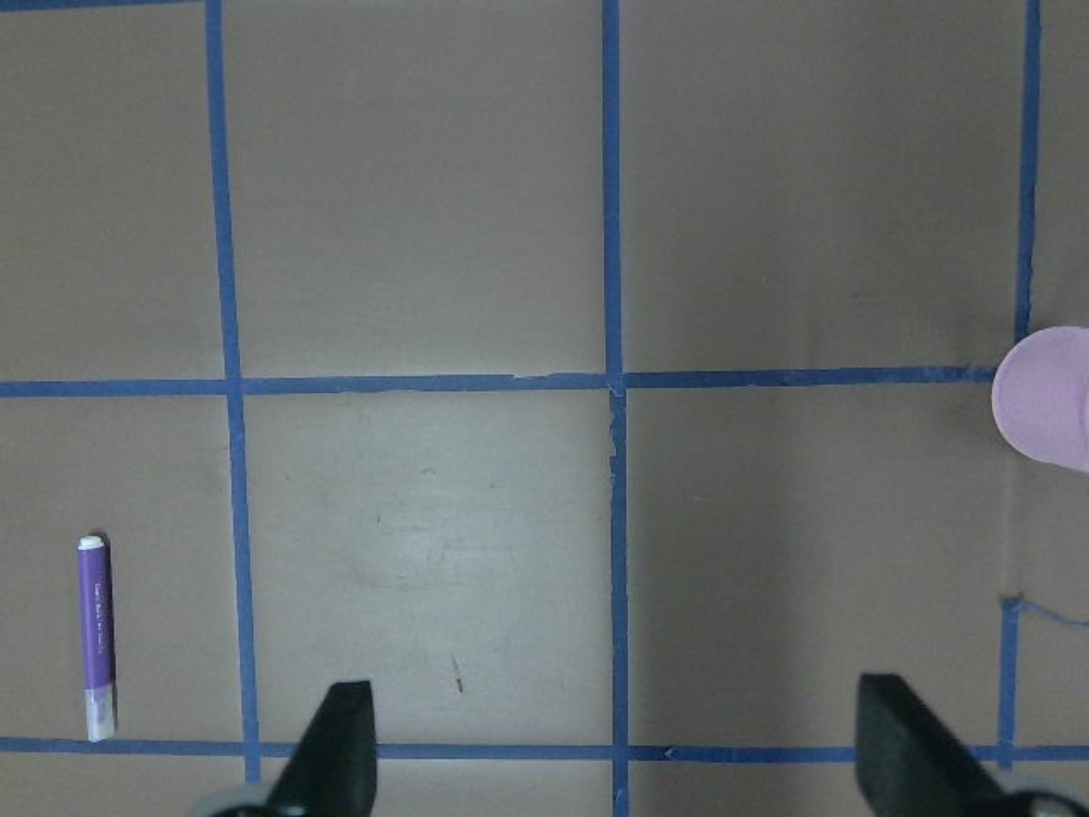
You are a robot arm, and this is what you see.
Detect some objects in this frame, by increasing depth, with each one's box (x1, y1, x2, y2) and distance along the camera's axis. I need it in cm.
- pink cup: [992, 327, 1089, 471], 43.3 cm
- purple marker: [77, 536, 116, 742], 51.8 cm

